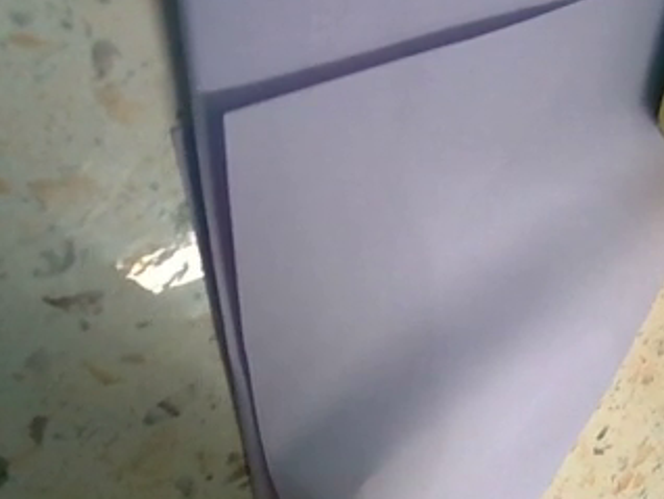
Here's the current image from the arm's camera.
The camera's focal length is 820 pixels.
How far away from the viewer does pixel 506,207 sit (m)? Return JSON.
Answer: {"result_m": 0.085}
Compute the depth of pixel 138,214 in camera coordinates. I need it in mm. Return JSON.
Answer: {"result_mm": 63}
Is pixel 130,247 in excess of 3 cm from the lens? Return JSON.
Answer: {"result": true}
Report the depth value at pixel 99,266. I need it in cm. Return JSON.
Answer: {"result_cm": 6.2}
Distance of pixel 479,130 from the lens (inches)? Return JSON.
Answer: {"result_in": 3.2}
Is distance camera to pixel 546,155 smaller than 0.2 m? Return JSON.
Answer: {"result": true}
